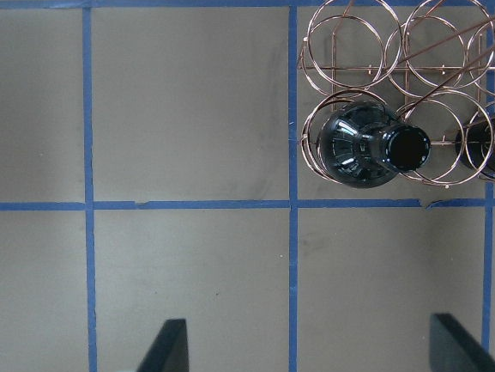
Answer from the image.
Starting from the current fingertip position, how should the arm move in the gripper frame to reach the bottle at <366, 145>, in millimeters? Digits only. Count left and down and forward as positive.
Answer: -50, -70, 123
